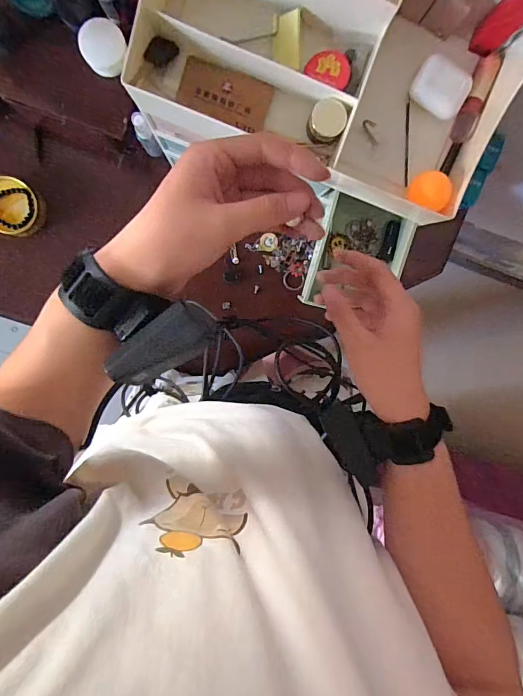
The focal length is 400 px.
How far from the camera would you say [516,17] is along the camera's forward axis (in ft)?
1.103

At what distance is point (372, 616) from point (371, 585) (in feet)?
0.082

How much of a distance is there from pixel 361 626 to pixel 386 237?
384 mm

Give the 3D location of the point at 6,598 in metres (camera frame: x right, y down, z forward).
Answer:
(-0.100, 0.098, 0.155)

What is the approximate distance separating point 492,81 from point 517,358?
1.753 m

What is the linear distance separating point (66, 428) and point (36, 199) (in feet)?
1.540

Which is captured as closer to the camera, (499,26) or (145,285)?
(145,285)

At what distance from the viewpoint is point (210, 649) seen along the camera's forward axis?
7.00 inches

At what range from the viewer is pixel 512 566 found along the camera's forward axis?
0.910 m

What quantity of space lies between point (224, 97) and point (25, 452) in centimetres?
34.9

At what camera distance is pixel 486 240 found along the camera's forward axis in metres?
1.035

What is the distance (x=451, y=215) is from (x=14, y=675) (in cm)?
42.8

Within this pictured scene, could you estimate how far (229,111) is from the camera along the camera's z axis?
375mm

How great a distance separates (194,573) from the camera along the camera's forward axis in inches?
8.50

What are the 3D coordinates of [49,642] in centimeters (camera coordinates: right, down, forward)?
(-8.3, 11.6, 15.5)

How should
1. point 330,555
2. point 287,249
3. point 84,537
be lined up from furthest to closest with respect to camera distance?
point 287,249
point 330,555
point 84,537

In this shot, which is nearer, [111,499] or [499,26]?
[111,499]

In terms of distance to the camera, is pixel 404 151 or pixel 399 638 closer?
pixel 399 638

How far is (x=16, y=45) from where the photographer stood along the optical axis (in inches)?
19.56

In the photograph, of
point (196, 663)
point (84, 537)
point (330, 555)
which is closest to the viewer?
point (196, 663)

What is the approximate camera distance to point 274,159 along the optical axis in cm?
24.6

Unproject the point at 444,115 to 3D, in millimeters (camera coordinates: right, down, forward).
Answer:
(175, -222, 378)

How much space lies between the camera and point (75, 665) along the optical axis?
149mm
